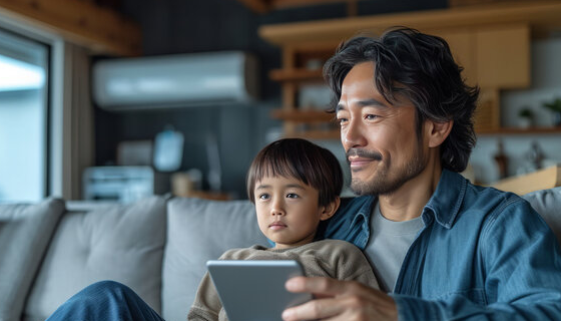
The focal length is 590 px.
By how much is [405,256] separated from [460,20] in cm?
392

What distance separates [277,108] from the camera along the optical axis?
19.2 feet

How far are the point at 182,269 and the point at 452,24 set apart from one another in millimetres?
3748

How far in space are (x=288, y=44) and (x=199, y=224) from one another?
3.76 metres

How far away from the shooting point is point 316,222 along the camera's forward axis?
1.63 metres

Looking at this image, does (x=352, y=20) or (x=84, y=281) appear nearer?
(x=84, y=281)

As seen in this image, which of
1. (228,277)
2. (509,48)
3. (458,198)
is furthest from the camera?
(509,48)

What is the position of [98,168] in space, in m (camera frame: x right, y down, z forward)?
(-1.76, 0.07, 5.71)

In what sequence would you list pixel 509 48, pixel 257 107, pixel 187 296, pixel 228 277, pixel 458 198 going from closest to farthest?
pixel 228 277, pixel 458 198, pixel 187 296, pixel 509 48, pixel 257 107

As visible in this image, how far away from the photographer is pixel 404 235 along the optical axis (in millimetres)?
1491

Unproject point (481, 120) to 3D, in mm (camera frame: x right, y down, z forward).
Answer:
(1701, -335, 5057)

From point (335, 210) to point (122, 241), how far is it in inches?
34.7

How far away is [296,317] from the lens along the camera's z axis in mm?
1046

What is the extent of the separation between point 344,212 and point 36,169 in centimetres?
438

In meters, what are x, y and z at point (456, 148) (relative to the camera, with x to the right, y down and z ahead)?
(0.47, -0.03, 1.58)

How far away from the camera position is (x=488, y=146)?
5.28 metres

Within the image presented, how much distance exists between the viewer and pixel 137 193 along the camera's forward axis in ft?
18.0

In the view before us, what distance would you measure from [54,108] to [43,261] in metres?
3.51

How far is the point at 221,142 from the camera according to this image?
598cm

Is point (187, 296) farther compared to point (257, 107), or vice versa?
point (257, 107)

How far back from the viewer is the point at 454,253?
1.33 m

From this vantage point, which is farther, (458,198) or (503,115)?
(503,115)

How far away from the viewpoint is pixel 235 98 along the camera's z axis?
565 cm
